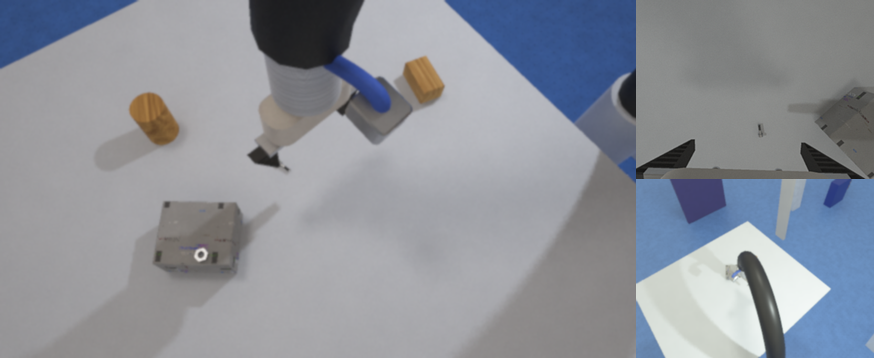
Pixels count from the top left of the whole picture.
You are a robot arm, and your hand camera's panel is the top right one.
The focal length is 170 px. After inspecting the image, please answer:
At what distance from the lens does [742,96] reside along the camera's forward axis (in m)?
0.248

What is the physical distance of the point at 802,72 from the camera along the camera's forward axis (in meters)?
0.245

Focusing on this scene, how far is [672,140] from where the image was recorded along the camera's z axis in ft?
0.842

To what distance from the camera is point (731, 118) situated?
25.4cm

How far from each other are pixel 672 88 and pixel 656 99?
0.090 feet

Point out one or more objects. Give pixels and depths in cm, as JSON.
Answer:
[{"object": "box", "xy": [864, 131], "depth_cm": 21.7}, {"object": "bolt", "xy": [760, 133], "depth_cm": 25.5}]

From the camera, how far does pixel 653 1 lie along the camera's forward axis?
8.50 inches

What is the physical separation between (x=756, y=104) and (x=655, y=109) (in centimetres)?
14.6

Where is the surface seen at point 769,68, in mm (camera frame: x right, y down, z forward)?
(20, -29, 241)

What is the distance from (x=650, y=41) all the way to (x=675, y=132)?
0.132 m

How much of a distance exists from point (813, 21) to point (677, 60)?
7.40 inches

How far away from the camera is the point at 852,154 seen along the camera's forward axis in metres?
0.223

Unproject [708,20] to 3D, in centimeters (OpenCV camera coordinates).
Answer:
(-6.0, -9.0, 22.4)

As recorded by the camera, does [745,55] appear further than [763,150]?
No

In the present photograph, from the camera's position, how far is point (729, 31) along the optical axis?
0.228 m

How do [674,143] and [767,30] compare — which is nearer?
[767,30]

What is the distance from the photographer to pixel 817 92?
0.252 m
